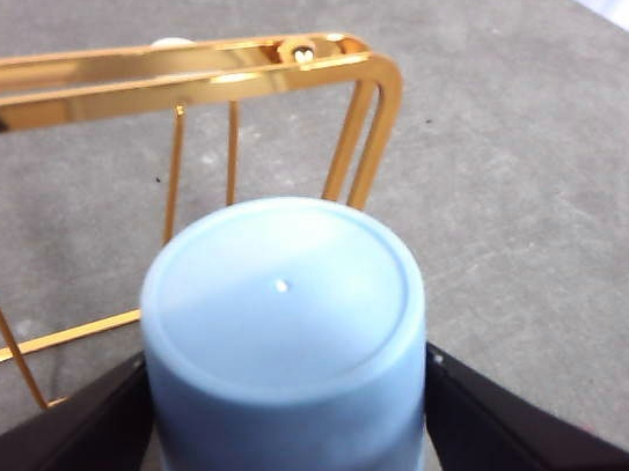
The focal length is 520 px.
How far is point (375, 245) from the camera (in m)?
0.11
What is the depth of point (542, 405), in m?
0.27
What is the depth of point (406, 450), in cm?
10.3
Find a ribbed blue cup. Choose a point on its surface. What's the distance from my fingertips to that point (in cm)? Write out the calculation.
Where the fingertips would meet: pixel (288, 363), depth ~ 13.3 cm
Ribbed blue cup: pixel (284, 302), depth ~ 9.9 cm
Forward = object depth - fingertip depth = 9.9 - 13.3 = -3.4 cm
Right of the fingertips ~ -0.1 cm
Down from the fingertips ~ -1.8 cm
Distance = sqrt(forward**2 + right**2 + down**2) = sqrt((-3.4)**2 + (-0.1)**2 + (-1.8)**2) = 3.8 cm
